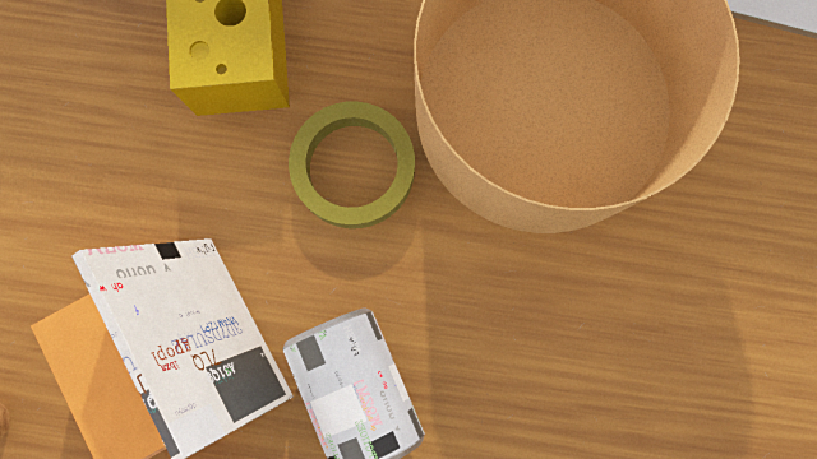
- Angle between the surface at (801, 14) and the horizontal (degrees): 0 deg
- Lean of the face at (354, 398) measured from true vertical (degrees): 86 deg
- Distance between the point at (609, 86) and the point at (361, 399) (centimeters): 33.6 cm
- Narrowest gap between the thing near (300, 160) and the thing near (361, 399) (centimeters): 6.9 cm
